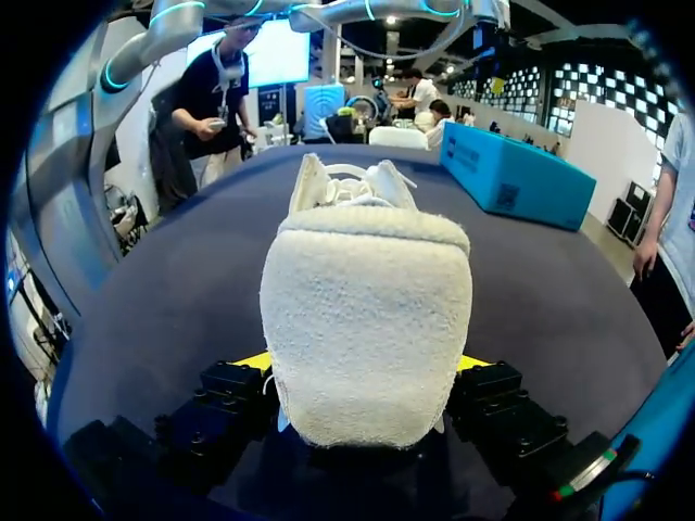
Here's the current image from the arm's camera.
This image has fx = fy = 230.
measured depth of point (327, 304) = 5.2 centimetres
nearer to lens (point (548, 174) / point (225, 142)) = point (548, 174)
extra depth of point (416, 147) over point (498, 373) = 136.7 centimetres
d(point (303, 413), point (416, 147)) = 169.2 centimetres
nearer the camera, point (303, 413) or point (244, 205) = point (303, 413)
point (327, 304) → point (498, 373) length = 6.9 centimetres
